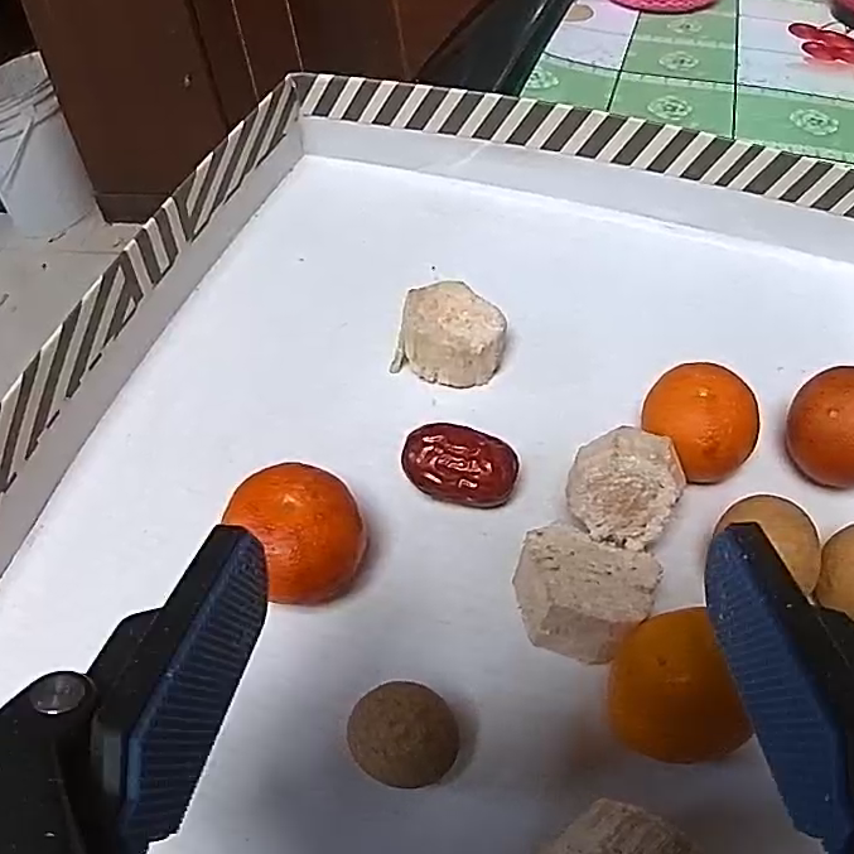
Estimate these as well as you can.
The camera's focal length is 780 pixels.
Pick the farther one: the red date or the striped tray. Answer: the striped tray
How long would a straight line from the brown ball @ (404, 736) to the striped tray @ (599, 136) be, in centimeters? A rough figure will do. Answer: 20 centimeters
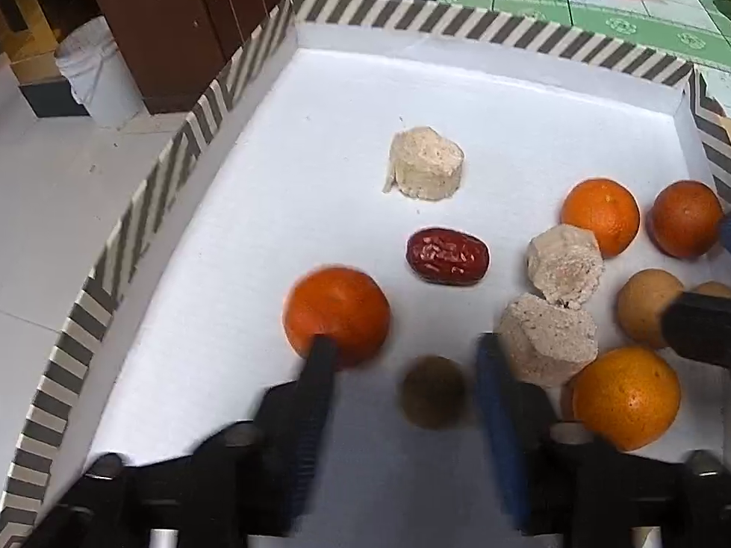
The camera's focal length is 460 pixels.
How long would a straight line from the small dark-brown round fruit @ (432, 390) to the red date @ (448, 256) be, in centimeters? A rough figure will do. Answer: 4 centimeters
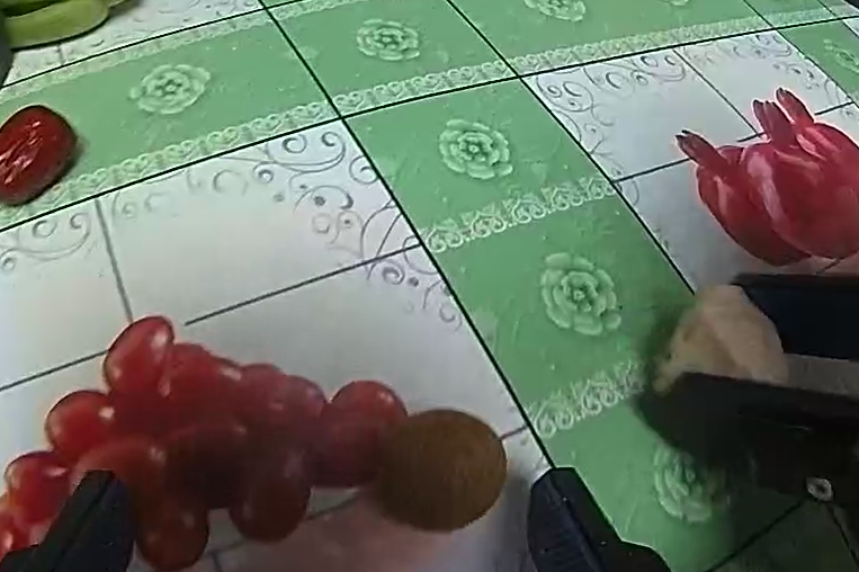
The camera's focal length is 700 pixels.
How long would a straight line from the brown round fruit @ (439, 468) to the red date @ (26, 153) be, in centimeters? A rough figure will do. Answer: 12 centimeters
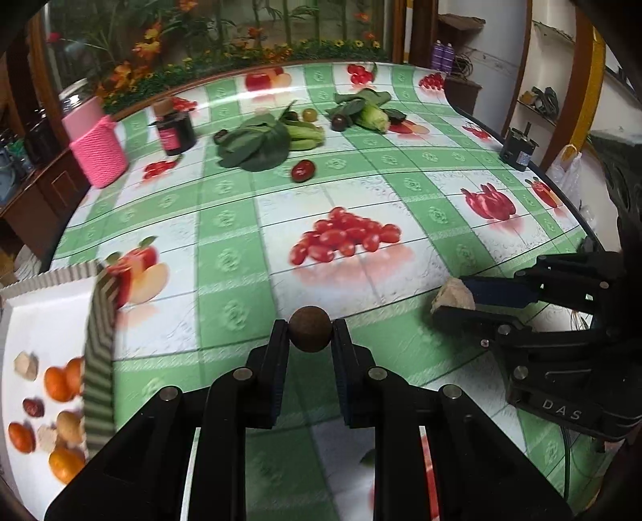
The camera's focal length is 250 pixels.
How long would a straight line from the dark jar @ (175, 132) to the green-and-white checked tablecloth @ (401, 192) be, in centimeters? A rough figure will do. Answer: 31 centimeters
